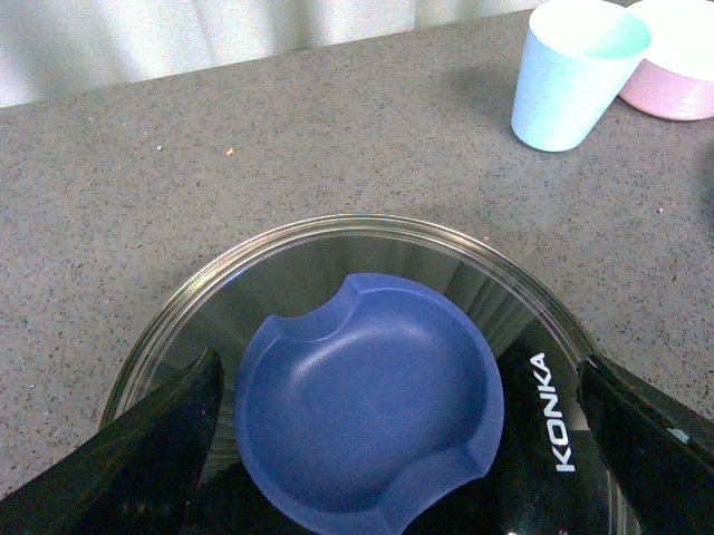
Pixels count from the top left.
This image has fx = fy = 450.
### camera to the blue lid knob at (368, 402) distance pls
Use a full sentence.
From where the picture was taken, the blue lid knob at (368, 402) is about 4.0 inches away.

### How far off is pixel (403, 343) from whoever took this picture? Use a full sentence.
Judging by eye, pixel (403, 343) is 4.2 inches from the camera.

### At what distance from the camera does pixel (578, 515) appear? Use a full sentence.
In camera coordinates, pixel (578, 515) has a depth of 4.3 inches.

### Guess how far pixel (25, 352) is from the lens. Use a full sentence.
Seen from the camera, pixel (25, 352) lies at a depth of 9.6 inches.

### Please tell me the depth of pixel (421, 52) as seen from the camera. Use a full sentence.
Along the camera's viewing axis, pixel (421, 52) is 16.3 inches out.

